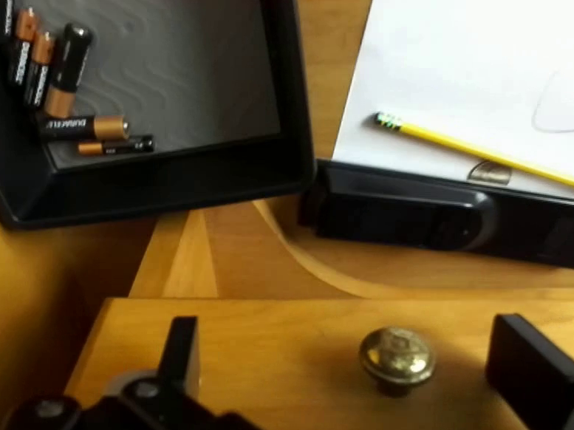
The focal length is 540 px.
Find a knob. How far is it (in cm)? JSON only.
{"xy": [397, 357], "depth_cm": 15.9}
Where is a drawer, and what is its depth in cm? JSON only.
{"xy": [270, 348], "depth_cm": 18.0}
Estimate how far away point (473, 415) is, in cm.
15.6
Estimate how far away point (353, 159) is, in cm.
32.6
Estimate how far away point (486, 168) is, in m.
0.322
